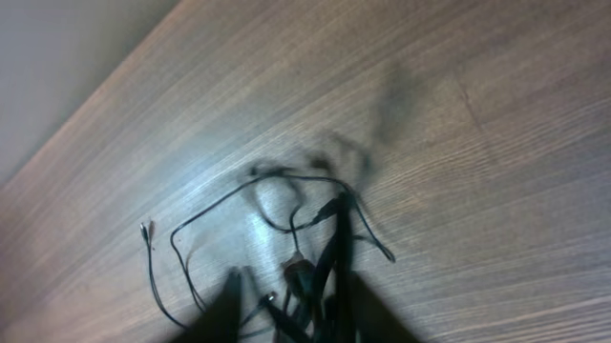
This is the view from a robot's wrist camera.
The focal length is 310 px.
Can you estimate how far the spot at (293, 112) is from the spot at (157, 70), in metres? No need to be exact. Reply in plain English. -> Between the spot at (157, 70) and the spot at (293, 112), the distance is 0.24 metres.
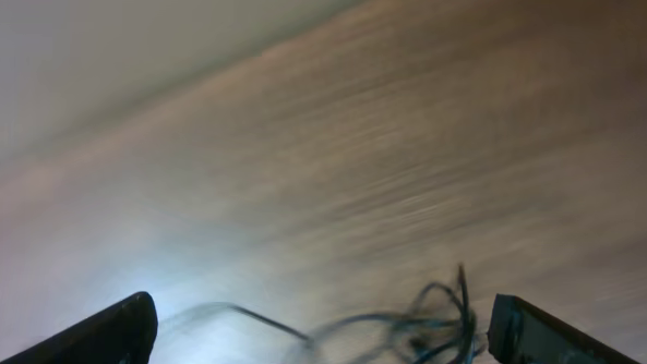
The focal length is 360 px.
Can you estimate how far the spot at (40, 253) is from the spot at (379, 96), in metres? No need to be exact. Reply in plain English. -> Between the spot at (379, 96) and the spot at (40, 253), the distance is 0.45 metres.
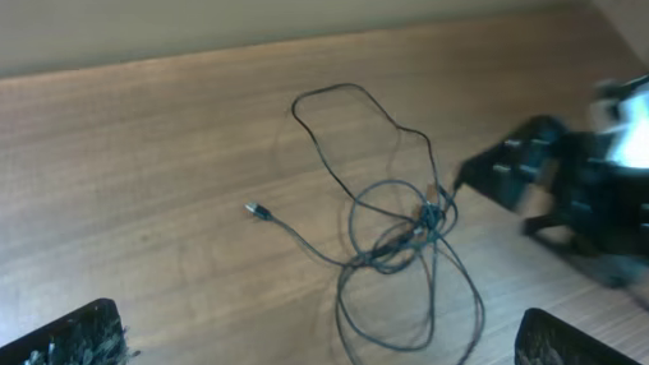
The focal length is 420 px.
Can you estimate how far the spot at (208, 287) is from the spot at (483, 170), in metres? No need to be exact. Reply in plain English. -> Between the spot at (483, 170) and the spot at (208, 287), the distance is 0.33 metres.
